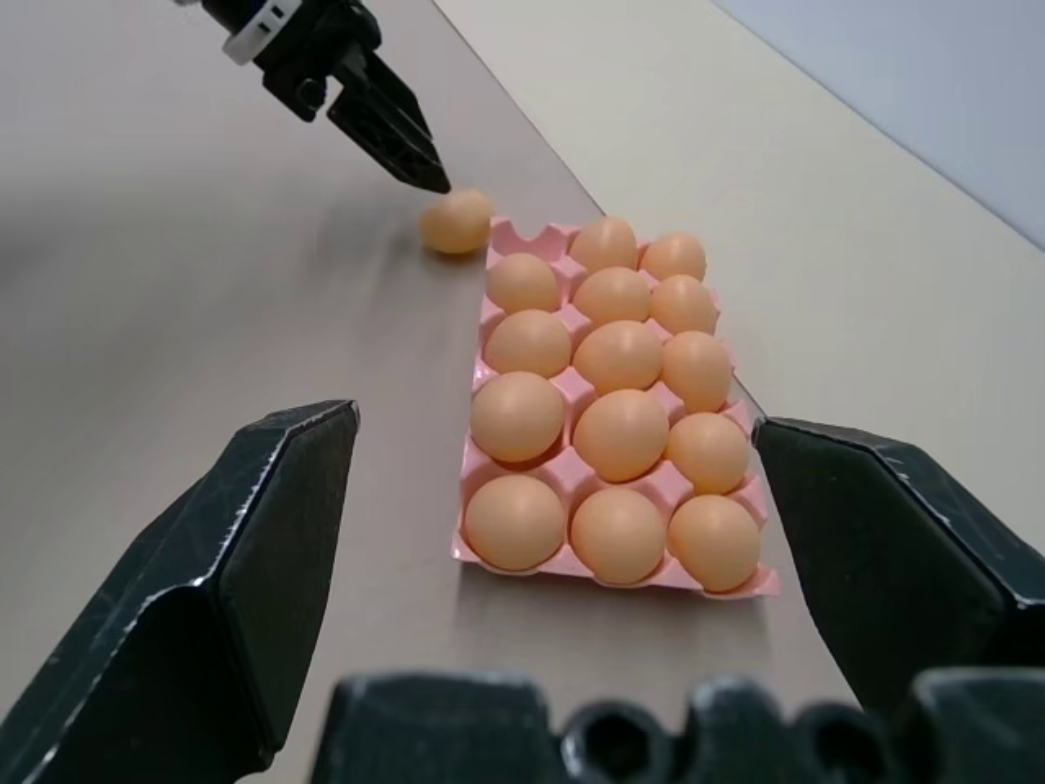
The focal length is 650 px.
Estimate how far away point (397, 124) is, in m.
0.354
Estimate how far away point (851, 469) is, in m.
0.078
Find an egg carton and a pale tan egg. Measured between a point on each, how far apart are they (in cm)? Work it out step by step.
Egg carton: at (560, 466), depth: about 28.5 cm
Pale tan egg: at (513, 526), depth: about 25.9 cm
Offset across the image: about 3.0 cm
Depth offset = 28.5 - 25.9 = 2.6 cm
Distance = sqrt(offset across the image^2 + depth offset^2) = sqrt(3.0^2 + 2.6^2) = 4.0 cm
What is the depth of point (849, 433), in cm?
8.4
